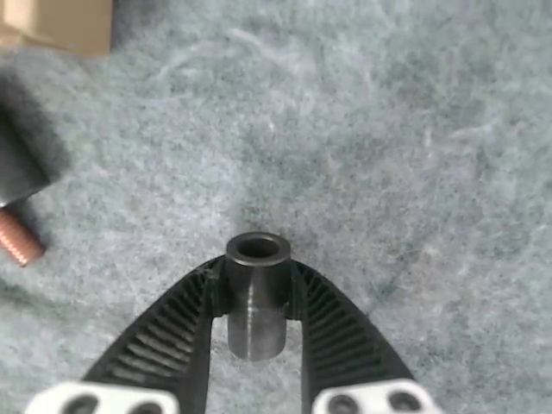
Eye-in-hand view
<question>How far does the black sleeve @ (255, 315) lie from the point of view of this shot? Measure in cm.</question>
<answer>11 cm</answer>
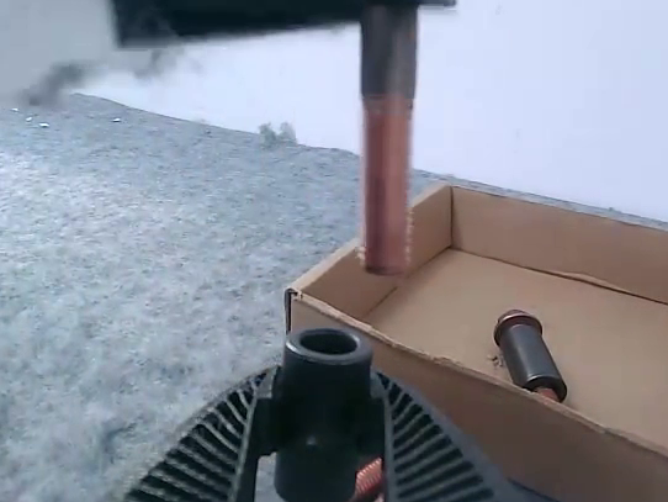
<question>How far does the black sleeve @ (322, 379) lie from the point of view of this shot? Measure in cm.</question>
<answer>11 cm</answer>
